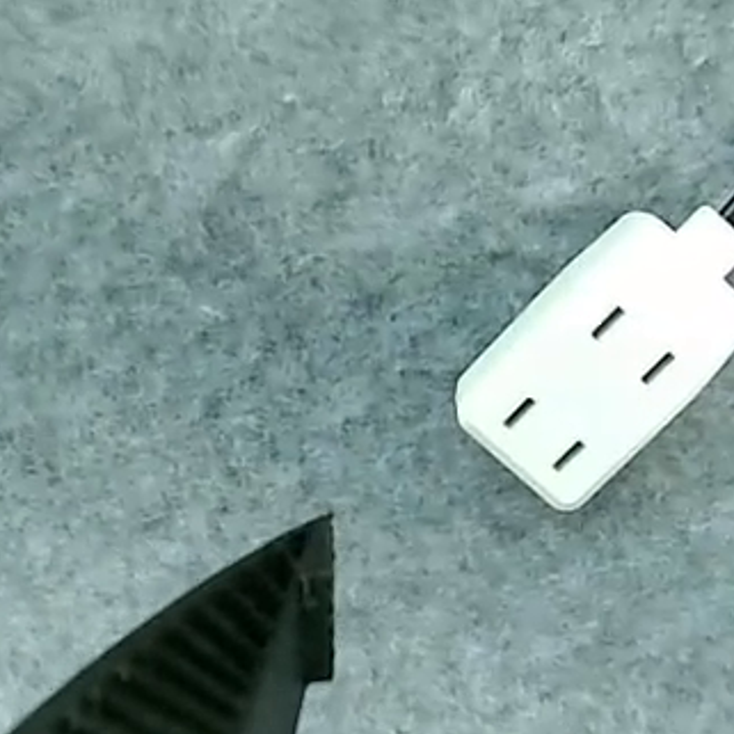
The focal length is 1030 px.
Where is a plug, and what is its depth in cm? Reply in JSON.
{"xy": [613, 350], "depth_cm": 17.5}
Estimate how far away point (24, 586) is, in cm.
21.7
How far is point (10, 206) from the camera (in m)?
0.194
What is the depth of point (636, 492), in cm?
20.2
